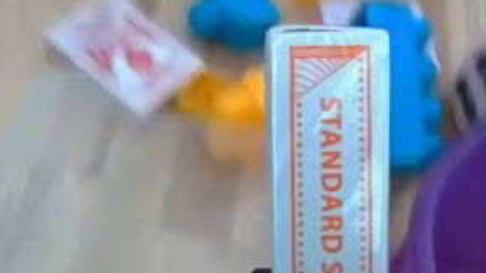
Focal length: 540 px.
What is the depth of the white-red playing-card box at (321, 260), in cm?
8.5
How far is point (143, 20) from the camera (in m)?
0.39
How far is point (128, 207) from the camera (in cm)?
34.7
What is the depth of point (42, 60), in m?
0.38
